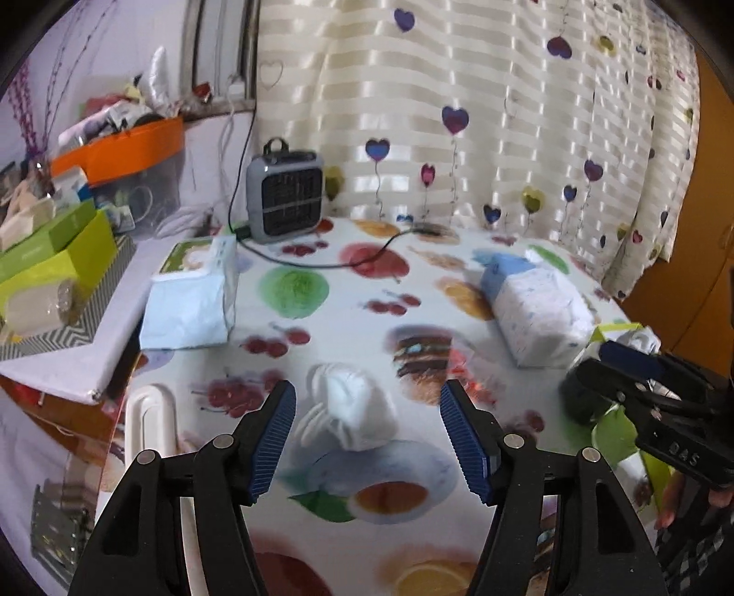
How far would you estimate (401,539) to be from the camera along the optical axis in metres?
0.144

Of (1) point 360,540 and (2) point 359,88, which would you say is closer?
(1) point 360,540

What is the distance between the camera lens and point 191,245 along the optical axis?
259mm

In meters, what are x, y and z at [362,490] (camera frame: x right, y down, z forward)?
(-0.003, 0.125, 0.170)

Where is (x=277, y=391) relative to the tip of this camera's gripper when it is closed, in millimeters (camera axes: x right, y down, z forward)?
(-34, -3, -26)

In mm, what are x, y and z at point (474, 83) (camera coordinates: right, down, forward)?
(214, -451, 391)

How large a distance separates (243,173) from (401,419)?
1.679ft

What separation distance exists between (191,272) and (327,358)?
151 mm

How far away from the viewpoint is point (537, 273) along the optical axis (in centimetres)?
27.6

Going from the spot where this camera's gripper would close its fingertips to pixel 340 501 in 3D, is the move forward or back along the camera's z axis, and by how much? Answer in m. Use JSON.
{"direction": "forward", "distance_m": 0.032}

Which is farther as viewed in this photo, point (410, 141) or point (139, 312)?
point (410, 141)

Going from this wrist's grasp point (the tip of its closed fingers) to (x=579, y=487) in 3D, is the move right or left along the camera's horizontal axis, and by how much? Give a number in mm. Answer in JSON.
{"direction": "right", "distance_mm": 58}

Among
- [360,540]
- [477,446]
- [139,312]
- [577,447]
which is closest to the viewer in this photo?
[477,446]

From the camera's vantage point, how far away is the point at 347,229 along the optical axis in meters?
0.454

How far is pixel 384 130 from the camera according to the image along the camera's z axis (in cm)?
43.0

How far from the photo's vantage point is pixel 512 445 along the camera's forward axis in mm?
71

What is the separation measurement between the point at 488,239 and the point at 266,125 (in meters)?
0.448

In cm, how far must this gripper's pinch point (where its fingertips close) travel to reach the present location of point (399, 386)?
11.7

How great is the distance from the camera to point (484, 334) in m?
0.299

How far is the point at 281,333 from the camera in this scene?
0.270 m

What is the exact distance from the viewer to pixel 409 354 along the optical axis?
0.269m

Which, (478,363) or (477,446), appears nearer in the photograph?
(477,446)

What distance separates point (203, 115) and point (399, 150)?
0.410m

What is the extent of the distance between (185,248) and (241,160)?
0.315m

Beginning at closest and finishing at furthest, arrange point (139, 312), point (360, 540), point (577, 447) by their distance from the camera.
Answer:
point (360, 540)
point (577, 447)
point (139, 312)

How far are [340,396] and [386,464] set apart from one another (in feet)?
0.217

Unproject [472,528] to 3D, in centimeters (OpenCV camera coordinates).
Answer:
(7.7, 15.6, 14.8)
